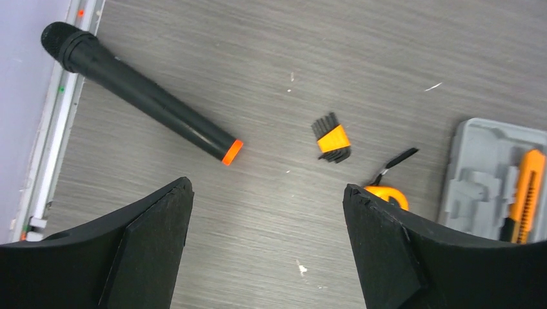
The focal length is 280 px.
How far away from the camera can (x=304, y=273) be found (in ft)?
1.173

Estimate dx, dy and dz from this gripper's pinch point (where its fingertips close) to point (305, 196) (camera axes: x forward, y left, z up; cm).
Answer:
(20.6, -4.4, -3.4)

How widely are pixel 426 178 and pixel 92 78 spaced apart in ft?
1.390

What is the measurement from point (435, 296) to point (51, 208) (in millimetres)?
412

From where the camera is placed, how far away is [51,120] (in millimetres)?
341

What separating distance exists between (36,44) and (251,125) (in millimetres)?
267

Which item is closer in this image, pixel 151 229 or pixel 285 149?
pixel 151 229

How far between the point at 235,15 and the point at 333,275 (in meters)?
0.354

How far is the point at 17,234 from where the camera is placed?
34.2cm

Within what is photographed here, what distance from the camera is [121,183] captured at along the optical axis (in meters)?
0.341

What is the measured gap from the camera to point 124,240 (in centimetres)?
8.1

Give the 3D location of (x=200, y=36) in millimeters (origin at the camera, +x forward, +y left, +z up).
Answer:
(344, 91, 147)

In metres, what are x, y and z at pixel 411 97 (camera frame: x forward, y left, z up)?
(0.362, -0.180, 0.075)

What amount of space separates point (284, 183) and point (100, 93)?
25.1cm

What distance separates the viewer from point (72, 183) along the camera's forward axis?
0.338 metres

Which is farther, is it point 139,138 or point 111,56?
point 139,138

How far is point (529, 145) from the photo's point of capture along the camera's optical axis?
365 mm

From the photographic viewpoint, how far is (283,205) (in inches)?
13.93

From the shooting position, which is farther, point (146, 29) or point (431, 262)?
point (146, 29)

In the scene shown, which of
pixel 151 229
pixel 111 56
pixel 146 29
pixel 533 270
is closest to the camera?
pixel 533 270

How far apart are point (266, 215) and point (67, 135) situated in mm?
264

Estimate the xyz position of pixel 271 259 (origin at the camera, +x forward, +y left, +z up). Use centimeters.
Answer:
(35.4, 0.2, -13.3)

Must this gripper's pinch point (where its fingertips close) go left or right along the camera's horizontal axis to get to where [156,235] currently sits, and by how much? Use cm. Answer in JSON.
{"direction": "left", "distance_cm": 4.0}

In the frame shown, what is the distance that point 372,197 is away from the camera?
0.389 ft

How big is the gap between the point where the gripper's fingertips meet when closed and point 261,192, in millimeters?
205

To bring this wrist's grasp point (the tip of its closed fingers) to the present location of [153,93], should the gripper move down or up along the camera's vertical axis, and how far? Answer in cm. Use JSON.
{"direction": "up", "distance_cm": 8.7}

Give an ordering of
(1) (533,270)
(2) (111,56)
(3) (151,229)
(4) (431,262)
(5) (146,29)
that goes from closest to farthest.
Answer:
(1) (533,270) → (4) (431,262) → (3) (151,229) → (2) (111,56) → (5) (146,29)
